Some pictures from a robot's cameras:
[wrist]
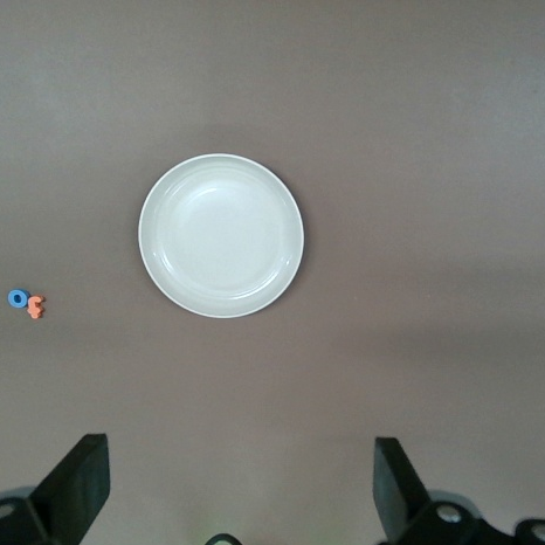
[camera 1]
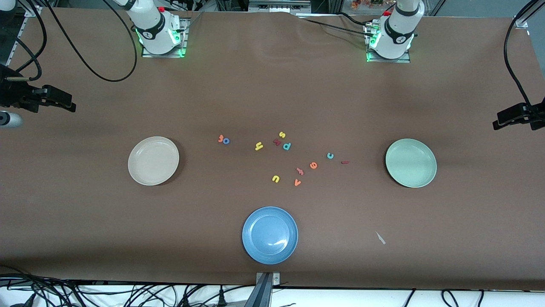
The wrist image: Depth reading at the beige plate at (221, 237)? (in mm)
564
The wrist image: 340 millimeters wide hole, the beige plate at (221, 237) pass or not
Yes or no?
Yes.
